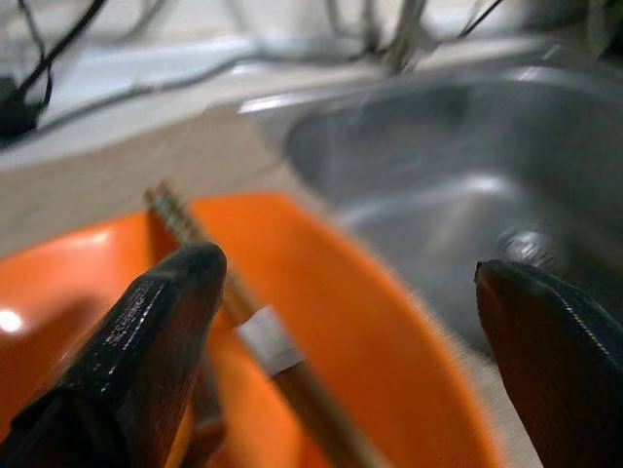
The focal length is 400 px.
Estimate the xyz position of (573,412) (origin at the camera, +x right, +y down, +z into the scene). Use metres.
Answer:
(0.045, 0.029, 0.066)

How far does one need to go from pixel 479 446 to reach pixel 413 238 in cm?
41.2

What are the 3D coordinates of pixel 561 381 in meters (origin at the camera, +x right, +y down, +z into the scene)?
(0.044, 0.025, 0.069)

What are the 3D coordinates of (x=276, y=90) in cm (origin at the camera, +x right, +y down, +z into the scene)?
(-3.8, -16.0, 41.8)

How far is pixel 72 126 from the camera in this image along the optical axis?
35.0 cm

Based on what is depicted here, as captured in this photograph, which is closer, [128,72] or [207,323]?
[207,323]

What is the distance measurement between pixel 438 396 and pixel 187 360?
0.105m

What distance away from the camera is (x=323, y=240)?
0.196m

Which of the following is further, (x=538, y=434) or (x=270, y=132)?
(x=270, y=132)

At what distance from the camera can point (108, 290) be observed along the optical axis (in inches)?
7.24

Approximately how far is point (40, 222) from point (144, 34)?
223mm

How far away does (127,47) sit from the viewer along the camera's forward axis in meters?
0.380

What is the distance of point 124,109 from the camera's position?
37.2 centimetres

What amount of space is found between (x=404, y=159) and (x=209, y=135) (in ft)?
0.890

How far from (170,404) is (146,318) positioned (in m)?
0.017

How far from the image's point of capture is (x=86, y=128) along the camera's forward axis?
1.151ft

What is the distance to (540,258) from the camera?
53.4 cm

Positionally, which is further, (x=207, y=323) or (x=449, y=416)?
(x=449, y=416)

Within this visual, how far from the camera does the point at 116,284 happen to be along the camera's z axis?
0.611 ft

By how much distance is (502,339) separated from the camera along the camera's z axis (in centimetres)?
8.8

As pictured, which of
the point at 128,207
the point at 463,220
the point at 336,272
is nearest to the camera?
the point at 336,272

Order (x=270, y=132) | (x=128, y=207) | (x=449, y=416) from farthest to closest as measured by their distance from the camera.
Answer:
(x=270, y=132) > (x=128, y=207) > (x=449, y=416)

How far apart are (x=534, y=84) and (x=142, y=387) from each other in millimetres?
603
